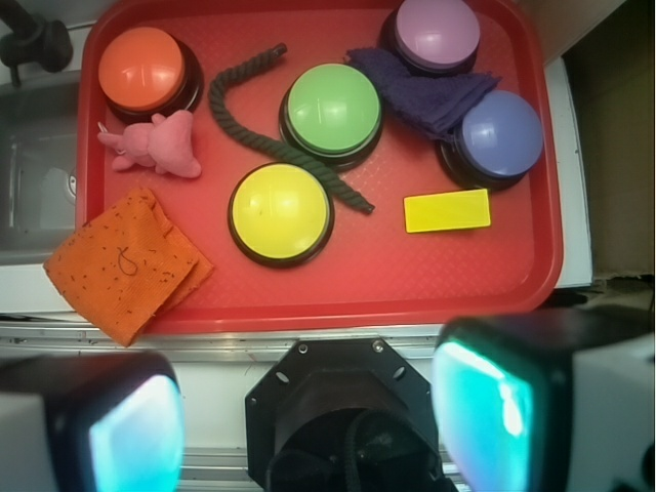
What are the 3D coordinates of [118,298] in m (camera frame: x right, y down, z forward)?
(-0.144, 0.036, 0.247)

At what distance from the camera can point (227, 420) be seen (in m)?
0.28

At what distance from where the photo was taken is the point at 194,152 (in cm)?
28.5

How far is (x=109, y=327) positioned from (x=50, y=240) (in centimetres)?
13.4

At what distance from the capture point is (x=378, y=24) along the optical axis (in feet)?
0.96

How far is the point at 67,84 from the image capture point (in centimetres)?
29.7

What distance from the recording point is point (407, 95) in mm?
260

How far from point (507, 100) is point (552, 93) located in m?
0.09

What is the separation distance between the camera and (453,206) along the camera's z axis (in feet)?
0.90

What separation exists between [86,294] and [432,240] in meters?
0.28

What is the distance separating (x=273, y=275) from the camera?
282mm

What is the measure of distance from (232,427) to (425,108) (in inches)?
11.86

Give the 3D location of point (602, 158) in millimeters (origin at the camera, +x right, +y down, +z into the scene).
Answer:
(268, -86, 288)

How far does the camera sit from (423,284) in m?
0.28

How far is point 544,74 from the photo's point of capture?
289 mm

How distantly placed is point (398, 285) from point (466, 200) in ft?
0.29

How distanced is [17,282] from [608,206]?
53.7 cm

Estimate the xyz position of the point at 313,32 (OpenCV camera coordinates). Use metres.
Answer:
(0.001, -0.194, 0.292)
